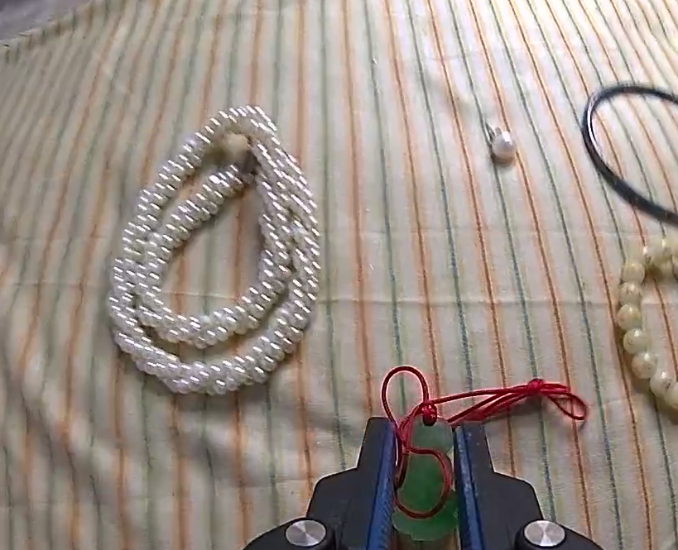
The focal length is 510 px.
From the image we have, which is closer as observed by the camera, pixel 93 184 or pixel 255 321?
pixel 255 321

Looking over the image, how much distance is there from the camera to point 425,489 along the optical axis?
11.6 centimetres

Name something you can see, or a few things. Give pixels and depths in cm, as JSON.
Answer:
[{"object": "green pendant", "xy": [424, 496], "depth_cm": 11.5}]

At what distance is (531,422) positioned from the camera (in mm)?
127

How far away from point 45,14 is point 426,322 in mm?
276

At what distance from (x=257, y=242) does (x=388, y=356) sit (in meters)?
0.053

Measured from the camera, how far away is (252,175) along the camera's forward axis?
16.5 centimetres

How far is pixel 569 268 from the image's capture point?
0.145 meters

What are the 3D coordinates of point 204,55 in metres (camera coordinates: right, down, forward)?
(-0.058, -0.091, 0.195)

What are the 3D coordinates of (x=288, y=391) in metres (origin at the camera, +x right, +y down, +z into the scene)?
(-0.014, 0.031, 0.136)

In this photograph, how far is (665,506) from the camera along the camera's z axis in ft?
0.368

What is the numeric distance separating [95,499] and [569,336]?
146 millimetres

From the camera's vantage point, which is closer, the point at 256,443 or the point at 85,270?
the point at 256,443

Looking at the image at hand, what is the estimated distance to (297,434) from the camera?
13.1 cm

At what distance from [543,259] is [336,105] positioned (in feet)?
0.298

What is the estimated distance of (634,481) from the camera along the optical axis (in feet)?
0.383

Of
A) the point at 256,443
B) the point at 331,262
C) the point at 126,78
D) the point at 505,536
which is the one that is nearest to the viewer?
the point at 505,536

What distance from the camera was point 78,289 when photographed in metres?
0.153
